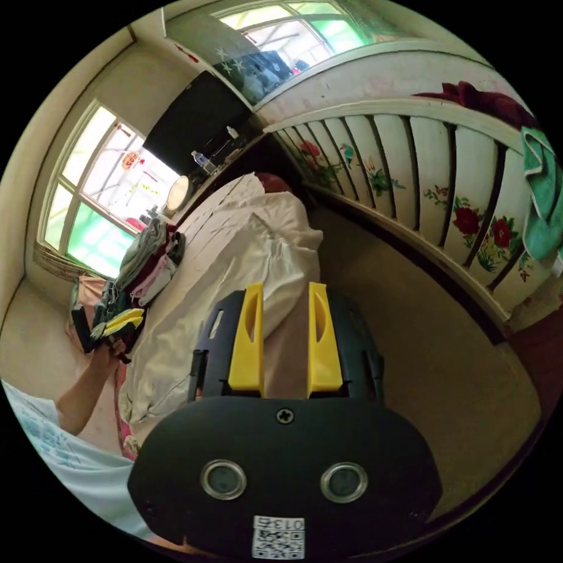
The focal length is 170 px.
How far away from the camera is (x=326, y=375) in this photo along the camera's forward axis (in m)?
0.061

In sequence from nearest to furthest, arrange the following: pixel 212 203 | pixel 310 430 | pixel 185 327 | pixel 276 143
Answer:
pixel 310 430, pixel 185 327, pixel 212 203, pixel 276 143

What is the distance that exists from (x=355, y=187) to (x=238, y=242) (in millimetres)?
782

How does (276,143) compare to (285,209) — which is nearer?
(285,209)

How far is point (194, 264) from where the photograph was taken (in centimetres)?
53.9

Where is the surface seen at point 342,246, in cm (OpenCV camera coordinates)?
(46.8, -27.5, 124.2)

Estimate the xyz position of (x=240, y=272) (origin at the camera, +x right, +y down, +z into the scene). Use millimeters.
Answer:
(-84, -20, 341)

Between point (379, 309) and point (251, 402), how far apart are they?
104.1 centimetres

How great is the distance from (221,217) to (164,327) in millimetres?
426

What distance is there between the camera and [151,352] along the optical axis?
1.458ft

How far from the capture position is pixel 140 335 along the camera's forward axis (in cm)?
67.2

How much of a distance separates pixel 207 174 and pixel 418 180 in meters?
1.543

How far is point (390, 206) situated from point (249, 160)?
0.962m

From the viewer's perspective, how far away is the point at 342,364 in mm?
65

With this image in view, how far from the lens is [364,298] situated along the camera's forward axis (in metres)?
0.984

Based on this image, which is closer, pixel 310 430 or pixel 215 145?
pixel 310 430

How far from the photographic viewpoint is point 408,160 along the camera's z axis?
0.362 meters

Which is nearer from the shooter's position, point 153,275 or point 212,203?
point 153,275

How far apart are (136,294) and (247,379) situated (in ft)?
3.039

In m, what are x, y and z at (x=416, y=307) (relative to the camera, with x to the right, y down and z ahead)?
(0.761, 0.139, 0.764)

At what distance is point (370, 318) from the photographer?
0.905 meters

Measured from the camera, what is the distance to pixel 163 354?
1.317 ft

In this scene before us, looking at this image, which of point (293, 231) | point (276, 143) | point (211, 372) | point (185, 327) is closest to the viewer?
point (211, 372)
